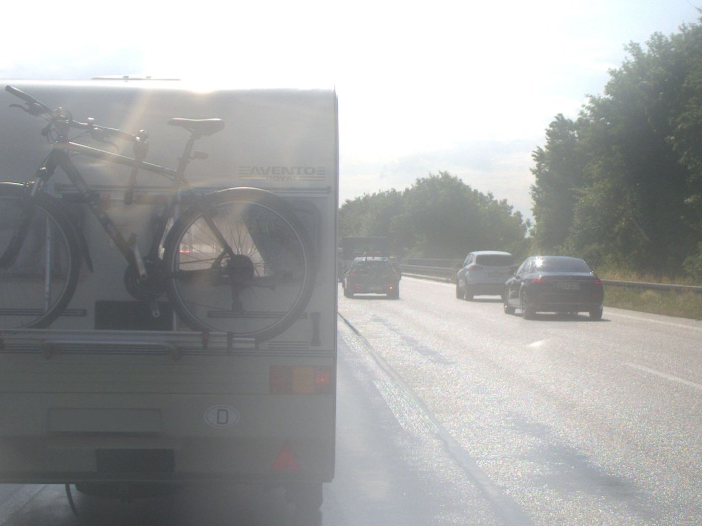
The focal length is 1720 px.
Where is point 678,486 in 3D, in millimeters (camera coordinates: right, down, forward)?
(2149, 1459, 11338)

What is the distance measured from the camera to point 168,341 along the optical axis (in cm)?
799

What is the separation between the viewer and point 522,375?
21.4 meters

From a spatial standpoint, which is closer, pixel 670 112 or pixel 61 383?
pixel 61 383

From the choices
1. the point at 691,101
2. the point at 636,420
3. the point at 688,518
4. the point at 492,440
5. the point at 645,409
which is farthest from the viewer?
the point at 691,101

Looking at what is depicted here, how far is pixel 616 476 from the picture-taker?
11.9m

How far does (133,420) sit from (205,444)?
1.18 feet

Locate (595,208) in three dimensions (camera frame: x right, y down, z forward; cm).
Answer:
(1096, -245, 7749)

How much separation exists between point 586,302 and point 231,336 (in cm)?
3243

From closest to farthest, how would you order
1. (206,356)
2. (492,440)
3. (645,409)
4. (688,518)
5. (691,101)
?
(206,356) → (688,518) → (492,440) → (645,409) → (691,101)

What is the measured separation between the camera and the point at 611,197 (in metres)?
77.4

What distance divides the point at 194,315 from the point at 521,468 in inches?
186

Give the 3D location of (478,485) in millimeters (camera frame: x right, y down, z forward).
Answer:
(828, 1433, 11178)

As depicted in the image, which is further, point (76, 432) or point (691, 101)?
point (691, 101)

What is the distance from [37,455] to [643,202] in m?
70.8

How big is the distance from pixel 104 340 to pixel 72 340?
0.17m

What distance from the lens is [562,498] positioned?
10.8 metres

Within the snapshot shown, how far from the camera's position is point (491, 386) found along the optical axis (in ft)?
65.1

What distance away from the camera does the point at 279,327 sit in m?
8.11

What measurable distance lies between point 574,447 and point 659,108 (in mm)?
51658

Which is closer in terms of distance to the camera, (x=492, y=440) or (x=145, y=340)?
(x=145, y=340)

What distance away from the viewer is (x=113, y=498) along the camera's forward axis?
8.35m

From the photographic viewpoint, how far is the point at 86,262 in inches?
314
